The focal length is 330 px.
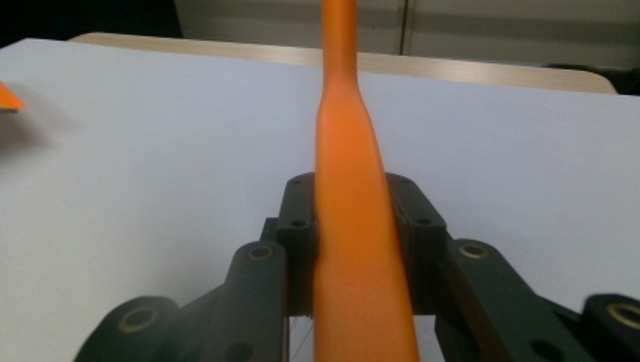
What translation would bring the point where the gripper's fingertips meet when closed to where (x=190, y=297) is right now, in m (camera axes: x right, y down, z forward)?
(-0.076, 0.053, 0.059)

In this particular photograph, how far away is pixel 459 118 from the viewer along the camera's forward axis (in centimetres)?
28.0

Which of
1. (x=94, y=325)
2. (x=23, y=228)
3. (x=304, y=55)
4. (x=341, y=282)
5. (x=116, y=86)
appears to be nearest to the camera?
(x=341, y=282)

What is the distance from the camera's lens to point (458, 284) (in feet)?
0.213

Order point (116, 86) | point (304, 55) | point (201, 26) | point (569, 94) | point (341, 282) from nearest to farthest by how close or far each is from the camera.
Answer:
point (341, 282)
point (569, 94)
point (116, 86)
point (304, 55)
point (201, 26)

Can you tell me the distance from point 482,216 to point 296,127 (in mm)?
161

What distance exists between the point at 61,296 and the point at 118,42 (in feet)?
1.608

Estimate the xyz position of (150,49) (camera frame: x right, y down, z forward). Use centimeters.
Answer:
(-25.6, -20.1, 49.5)

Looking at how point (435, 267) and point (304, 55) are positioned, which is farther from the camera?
point (304, 55)

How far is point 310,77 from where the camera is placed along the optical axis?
0.355 meters

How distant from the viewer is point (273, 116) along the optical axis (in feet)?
0.979

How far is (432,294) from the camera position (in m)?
0.080

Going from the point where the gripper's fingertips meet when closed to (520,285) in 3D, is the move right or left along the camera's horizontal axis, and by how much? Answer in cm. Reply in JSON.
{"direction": "right", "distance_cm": 2.8}

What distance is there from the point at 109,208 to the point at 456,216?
22.9 centimetres

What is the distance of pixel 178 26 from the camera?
121.8 centimetres

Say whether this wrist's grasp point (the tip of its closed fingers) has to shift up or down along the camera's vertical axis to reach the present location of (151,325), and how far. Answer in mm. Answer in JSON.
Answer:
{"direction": "down", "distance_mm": 17}

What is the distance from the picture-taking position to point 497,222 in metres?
0.196

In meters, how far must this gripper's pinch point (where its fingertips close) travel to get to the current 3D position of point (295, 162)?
0.141

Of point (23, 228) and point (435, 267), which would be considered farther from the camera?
point (23, 228)

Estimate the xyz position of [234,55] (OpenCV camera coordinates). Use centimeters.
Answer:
(-11.9, -17.8, 46.1)

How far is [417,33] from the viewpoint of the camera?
130.0cm

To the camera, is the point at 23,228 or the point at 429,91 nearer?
the point at 23,228

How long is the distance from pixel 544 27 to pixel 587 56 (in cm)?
17.7

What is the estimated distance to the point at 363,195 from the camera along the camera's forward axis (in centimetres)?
9.2

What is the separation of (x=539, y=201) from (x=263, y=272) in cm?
20.6

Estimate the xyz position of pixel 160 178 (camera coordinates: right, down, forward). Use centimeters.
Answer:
(-11.8, -0.2, 24.4)

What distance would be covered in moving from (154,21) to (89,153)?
1.065m
